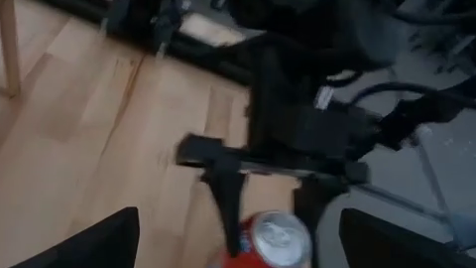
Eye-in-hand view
Approach-axis distance from fingertips to the slim can, please. Answer in inches. Round it. Leave out the unit.

5

gripper to the slim can: go left or go right?

right

Say whether I should move up or down, in my camera's view, to point at the slim can.

down

